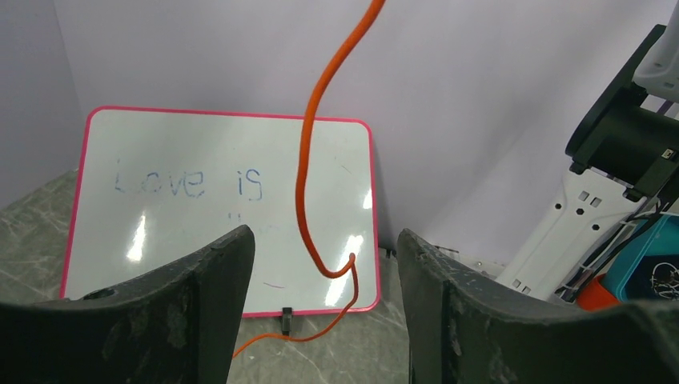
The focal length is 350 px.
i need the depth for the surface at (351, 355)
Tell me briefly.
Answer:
Estimated at 18.9 inches.
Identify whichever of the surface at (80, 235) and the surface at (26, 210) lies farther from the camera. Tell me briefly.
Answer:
Probably the surface at (26, 210).
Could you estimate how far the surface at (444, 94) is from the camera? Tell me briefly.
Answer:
Close to 21.5 inches.
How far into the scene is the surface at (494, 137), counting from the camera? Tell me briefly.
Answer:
The surface at (494, 137) sits about 22.4 inches away.
